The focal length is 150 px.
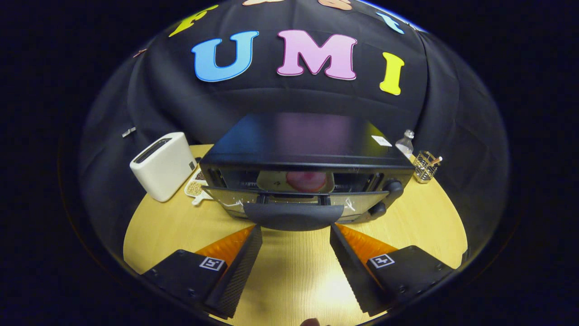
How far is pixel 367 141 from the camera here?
0.235 m

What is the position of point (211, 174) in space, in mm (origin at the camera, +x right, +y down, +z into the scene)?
(-123, 10, 198)

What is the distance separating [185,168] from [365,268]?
52.7 cm

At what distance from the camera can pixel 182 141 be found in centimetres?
36.2

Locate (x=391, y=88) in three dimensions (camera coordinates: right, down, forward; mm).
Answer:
(551, -520, 575)

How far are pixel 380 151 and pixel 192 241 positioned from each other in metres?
0.428

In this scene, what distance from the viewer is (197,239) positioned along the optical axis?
0.242m

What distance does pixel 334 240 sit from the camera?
0.125 m

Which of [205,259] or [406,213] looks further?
[406,213]

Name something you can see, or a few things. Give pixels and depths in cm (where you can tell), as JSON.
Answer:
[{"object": "wide dark handle", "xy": [294, 215]}, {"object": "tray", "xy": [272, 181]}, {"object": "wire holder", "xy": [425, 166]}, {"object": "clear bottle", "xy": [405, 144]}, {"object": "black toaster oven", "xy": [298, 145], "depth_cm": 21.5}, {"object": "white toaster", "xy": [163, 165]}]

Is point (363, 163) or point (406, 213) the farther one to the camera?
point (406, 213)

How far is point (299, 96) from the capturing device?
634mm

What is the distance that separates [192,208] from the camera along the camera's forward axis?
1.017ft

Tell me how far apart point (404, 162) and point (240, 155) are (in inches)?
9.76

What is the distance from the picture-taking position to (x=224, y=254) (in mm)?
84

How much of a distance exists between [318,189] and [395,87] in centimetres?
83.7

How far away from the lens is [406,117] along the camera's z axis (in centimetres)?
69.5

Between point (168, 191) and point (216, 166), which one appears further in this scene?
point (168, 191)
